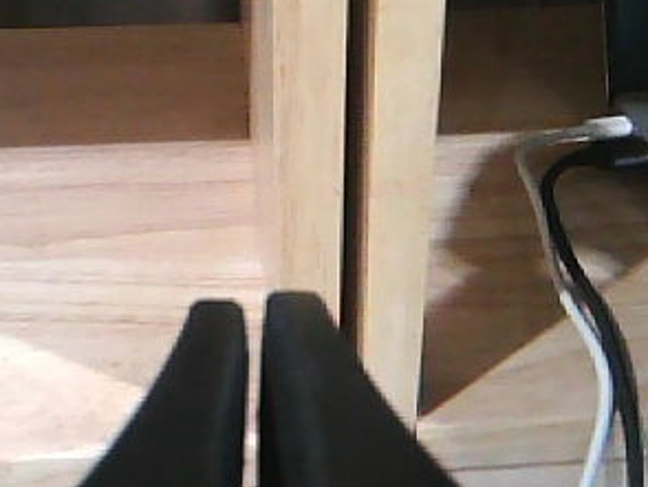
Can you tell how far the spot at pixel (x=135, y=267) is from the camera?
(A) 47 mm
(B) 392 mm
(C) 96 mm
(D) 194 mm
(B)
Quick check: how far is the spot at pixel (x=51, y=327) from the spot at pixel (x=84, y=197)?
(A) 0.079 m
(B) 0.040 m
(A)
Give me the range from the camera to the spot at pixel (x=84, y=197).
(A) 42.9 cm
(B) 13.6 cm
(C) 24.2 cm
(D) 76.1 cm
(A)
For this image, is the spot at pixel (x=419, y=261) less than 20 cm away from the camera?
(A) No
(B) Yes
(A)
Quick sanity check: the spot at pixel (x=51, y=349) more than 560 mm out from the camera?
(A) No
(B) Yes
(A)
